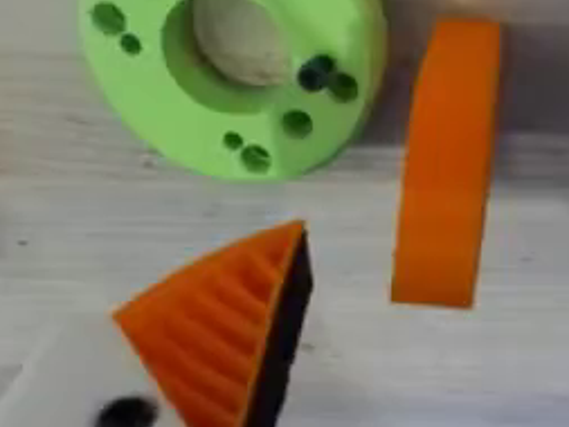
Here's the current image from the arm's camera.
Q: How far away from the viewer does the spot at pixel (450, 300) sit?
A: 18.5 cm
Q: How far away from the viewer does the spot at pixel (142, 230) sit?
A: 31.7 cm
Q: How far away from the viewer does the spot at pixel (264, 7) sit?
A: 23.5 cm
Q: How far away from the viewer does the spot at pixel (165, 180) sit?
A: 30.2 cm
